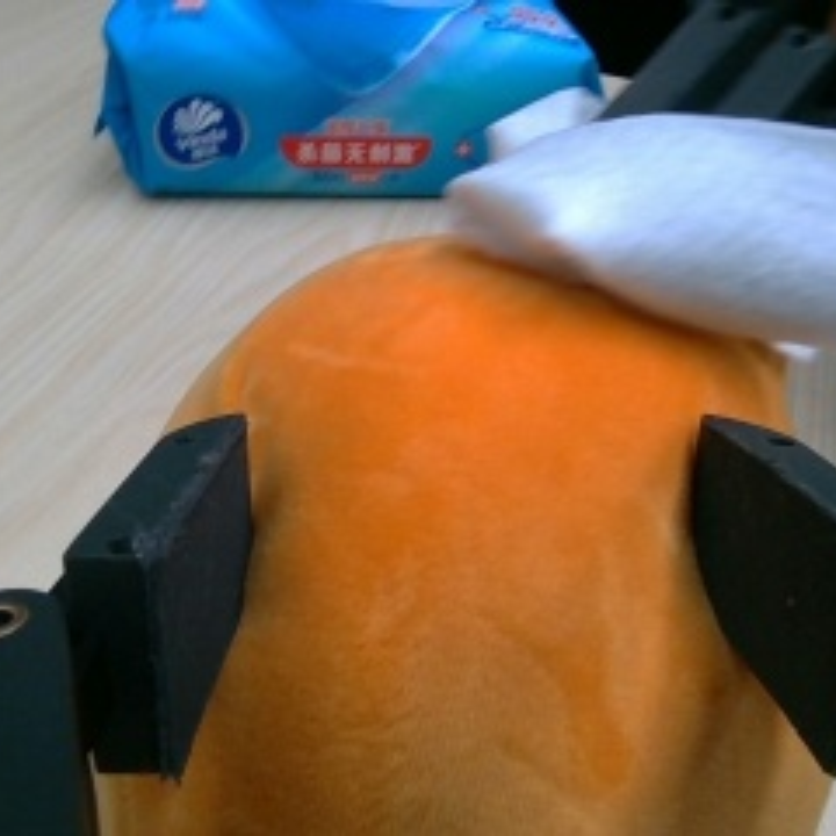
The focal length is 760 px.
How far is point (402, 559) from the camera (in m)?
0.081
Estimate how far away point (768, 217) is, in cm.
9.4
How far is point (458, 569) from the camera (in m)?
0.080
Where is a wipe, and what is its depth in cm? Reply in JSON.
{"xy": [729, 217], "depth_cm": 9.5}
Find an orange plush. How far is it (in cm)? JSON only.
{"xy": [489, 684], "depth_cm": 7.7}
